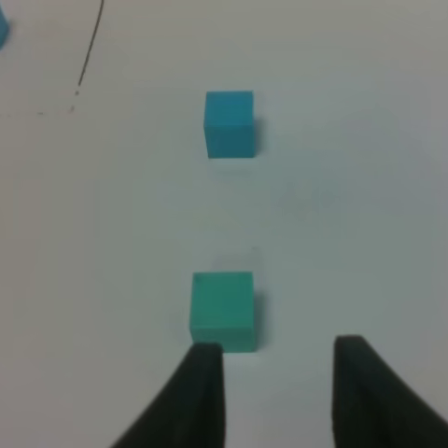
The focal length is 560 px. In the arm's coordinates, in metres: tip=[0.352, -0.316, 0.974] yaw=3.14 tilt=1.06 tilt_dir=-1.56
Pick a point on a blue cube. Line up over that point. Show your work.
Blue cube: at (231, 124)
Where the gripper would land: below the picture
Gap right in the picture ~ -0.022 m
Gap up in the picture ~ 0.295 m
Picture right, in the arm's axes = (cos(yaw), sin(yaw)) = (cos(3.14), sin(3.14)) = (-1.000, 0.002)
Picture up, in the arm's axes = (-sin(yaw), cos(yaw)) = (-0.002, -1.000)
Move = gap right * picture right + gap up * picture up = -0.022 * (-1.000, 0.002) + 0.295 * (-0.002, -1.000) = (0.021, -0.295) m
Target = tip + move = (0.352, -0.316) + (0.021, -0.295) = (0.373, -0.611) m
Length of the move = sqrt(0.021**2 + (-0.295)**2) = 0.296 m
Lined up to begin with (within 0.02 m)? 0.296 >= 0.02, so no
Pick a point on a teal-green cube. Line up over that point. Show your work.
Teal-green cube: at (222, 311)
Where the gripper would land: below the picture
Gap right in the picture ~ -0.026 m
Gap up in the picture ~ 0.128 m
Picture right, in the arm's axes = (cos(yaw), sin(yaw)) = (cos(3.14), sin(3.14)) = (-1.000, 0.002)
Picture up, in the arm's axes = (-sin(yaw), cos(yaw)) = (-0.002, -1.000)
Move = gap right * picture right + gap up * picture up = -0.026 * (-1.000, 0.002) + 0.128 * (-0.002, -1.000) = (0.026, -0.128) m
Target = tip + move = (0.352, -0.316) + (0.026, -0.128) = (0.378, -0.444) m
Length of the move = sqrt(0.026**2 + (-0.128)**2) = 0.131 m
Lined up to begin with (within 0.02 m)? 0.131 >= 0.02, so no
